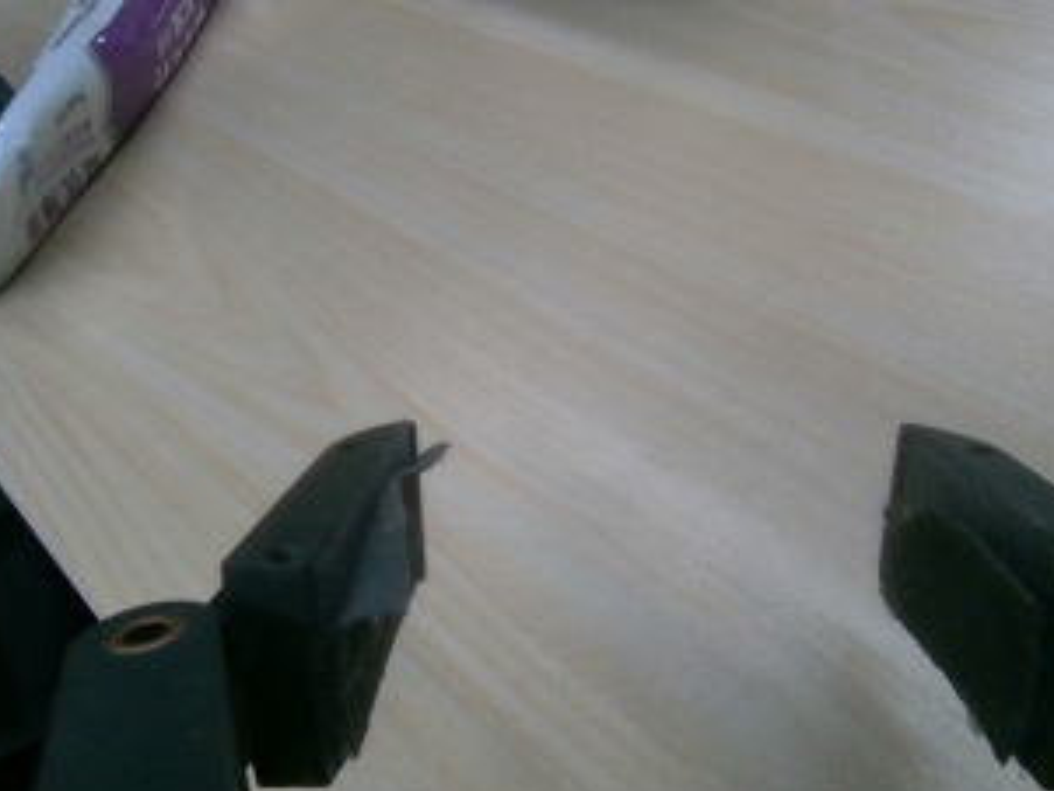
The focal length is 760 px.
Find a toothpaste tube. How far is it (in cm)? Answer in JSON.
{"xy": [117, 43], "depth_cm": 24.0}
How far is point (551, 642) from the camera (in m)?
0.14
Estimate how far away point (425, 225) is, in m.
0.20
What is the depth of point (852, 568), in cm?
13.4
